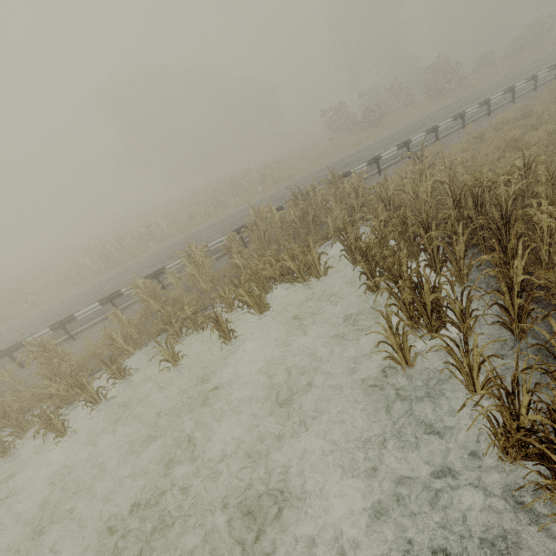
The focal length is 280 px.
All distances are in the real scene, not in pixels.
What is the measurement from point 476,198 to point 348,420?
546cm

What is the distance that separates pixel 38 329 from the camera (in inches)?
530

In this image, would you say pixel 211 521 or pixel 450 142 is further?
pixel 450 142

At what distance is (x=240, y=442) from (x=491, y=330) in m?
5.32

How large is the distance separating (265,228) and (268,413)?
7.59 m

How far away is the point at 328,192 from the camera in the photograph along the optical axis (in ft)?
35.1

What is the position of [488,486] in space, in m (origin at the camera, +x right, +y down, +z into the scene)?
(2.66, 2.63, 3.52)

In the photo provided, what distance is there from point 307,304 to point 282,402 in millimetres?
3256

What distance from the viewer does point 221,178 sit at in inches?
1182

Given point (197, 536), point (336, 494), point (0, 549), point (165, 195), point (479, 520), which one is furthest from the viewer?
point (165, 195)

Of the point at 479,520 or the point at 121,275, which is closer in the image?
the point at 479,520

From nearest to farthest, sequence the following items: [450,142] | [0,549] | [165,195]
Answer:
[0,549]
[450,142]
[165,195]

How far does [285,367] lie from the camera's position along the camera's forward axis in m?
6.85

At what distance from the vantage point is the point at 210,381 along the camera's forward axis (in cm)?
751

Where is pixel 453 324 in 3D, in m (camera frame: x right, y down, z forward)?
(3.27, 0.86, 5.16)

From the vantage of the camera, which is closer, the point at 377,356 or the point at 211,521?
the point at 211,521

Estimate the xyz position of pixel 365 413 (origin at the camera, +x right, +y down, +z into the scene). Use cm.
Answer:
(157, 243, 500)

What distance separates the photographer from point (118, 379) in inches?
320

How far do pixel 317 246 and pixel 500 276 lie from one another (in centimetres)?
456

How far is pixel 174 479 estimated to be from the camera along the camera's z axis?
554cm

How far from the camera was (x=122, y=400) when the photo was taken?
825cm

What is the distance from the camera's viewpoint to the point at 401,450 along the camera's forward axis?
14.0 ft
